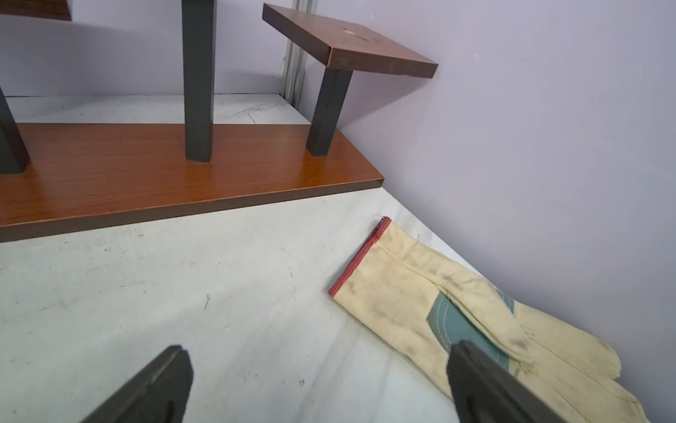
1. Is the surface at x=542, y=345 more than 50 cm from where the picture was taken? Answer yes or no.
No.
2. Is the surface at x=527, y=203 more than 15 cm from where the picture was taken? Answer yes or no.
Yes.
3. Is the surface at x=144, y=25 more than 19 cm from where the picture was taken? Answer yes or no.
Yes.
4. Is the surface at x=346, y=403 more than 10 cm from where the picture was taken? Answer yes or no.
Yes.
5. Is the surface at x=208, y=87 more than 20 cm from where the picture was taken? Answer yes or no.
Yes.
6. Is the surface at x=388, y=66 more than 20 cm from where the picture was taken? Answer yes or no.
Yes.
